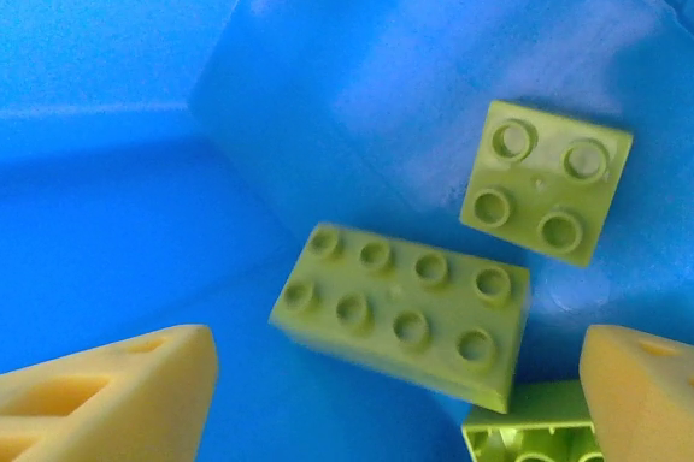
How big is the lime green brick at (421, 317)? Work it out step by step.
True span ≈ 6.4 cm
Endpoints: (285, 286), (519, 341)
Span in pixels = √((519 - 285)² + (341 - 286)²) = 240 px
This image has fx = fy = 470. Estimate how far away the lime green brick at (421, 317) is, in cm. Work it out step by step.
Depth = focal length × true span / span in pixels = 470 × 6.4 / 240 = 12.5 cm
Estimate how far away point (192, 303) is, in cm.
12.8
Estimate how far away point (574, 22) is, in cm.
11.3
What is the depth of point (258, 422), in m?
0.115
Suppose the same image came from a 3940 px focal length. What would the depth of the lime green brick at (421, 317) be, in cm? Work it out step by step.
Depth = focal length × true span / span in pixels = 3940 × 6.4 / 240 = 105.1 cm
